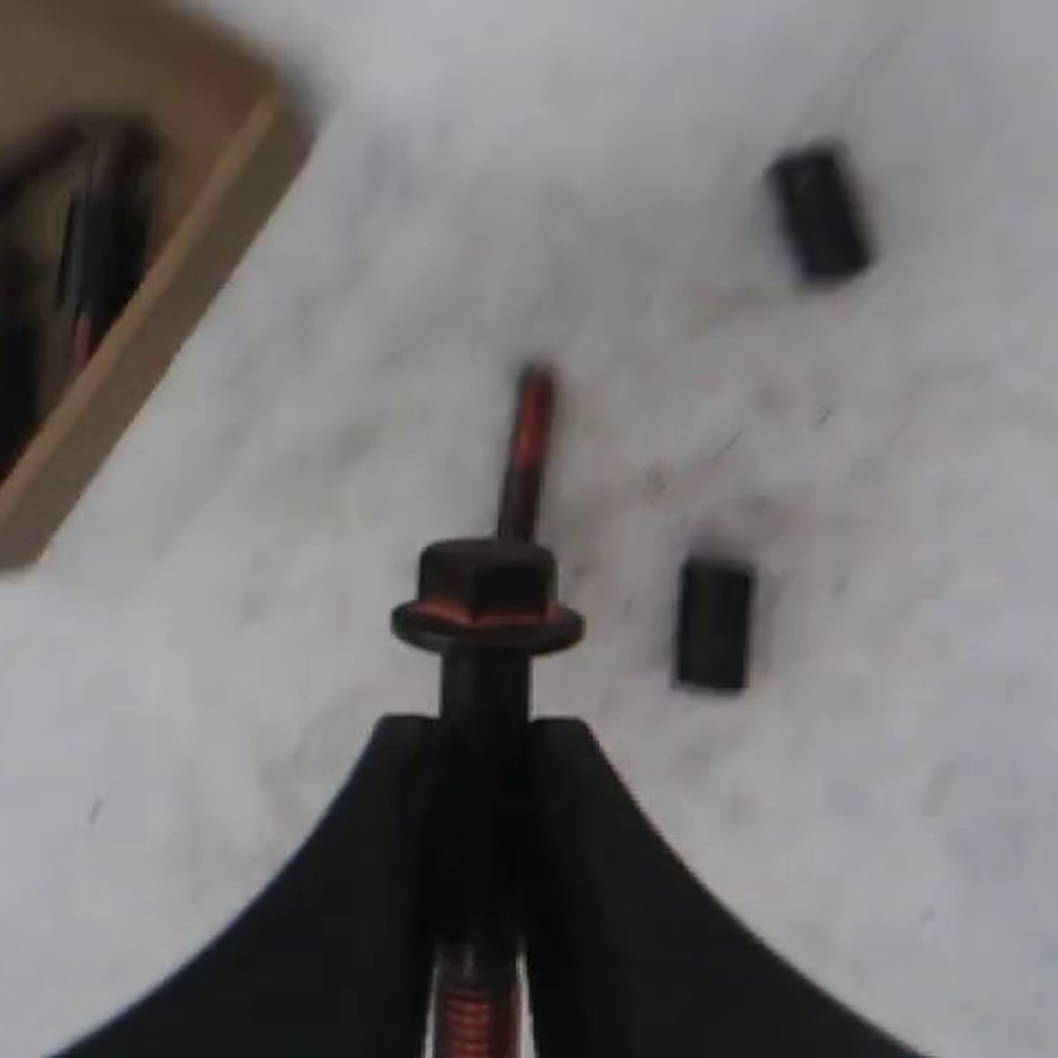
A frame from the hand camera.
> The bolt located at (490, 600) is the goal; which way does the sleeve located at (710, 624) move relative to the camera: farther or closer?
Closer
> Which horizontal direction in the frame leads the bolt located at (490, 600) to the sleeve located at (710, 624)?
Right
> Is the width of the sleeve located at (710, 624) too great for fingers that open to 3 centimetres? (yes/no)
No
